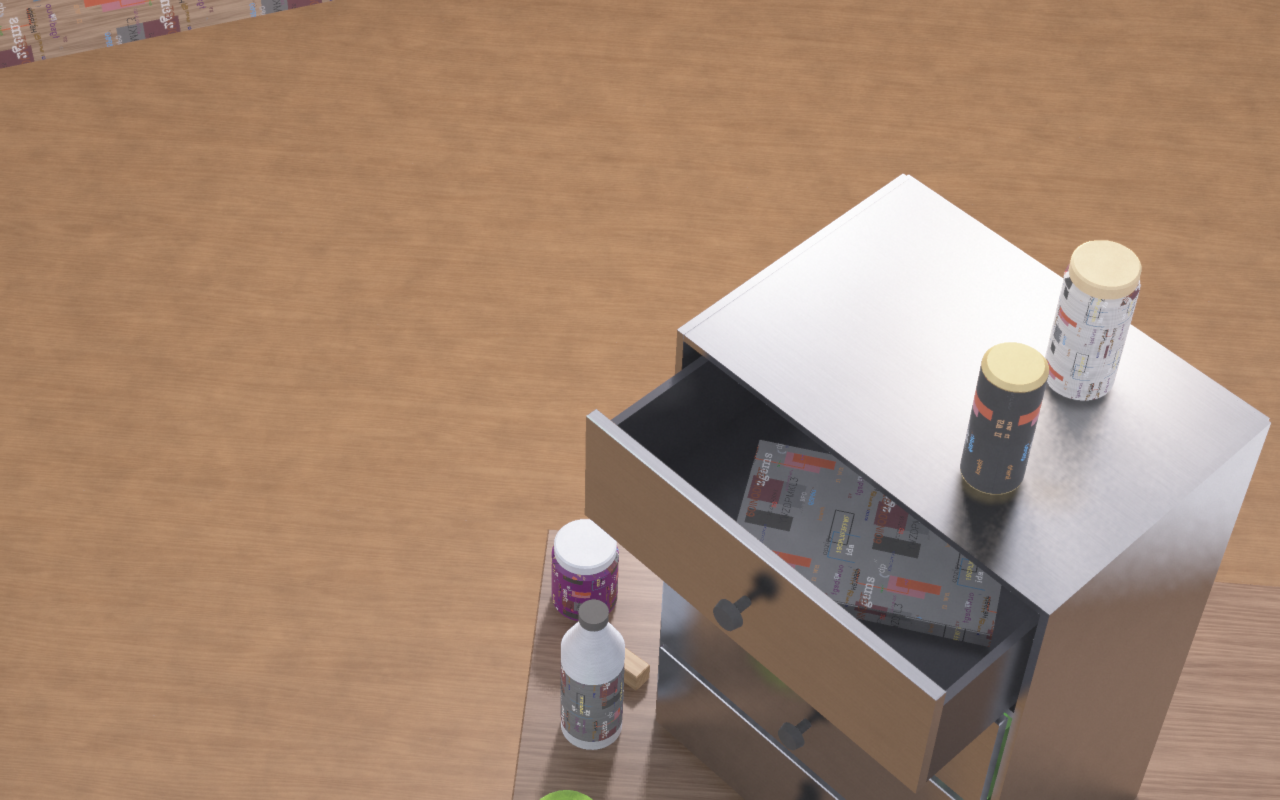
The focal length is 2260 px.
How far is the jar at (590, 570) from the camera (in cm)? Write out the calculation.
True span ~ 7.1 cm
Edge pixels: (551, 570), (617, 570)
Span in the image = 617 - 551 = 66 px
Depth = focal length * true span / span in the image = 2260 * 7.1 / 66 = 243.1 cm
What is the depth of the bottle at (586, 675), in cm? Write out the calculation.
True span ~ 6.3 cm
Edge pixels: (561, 675), (623, 675)
Span in the image = 623 - 561 = 62 px
Depth = focal length * true span / span in the image = 2260 * 6.3 / 62 = 229.6 cm
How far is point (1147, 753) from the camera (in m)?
2.27
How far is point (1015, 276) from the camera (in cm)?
201.6
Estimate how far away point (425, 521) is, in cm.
366.0
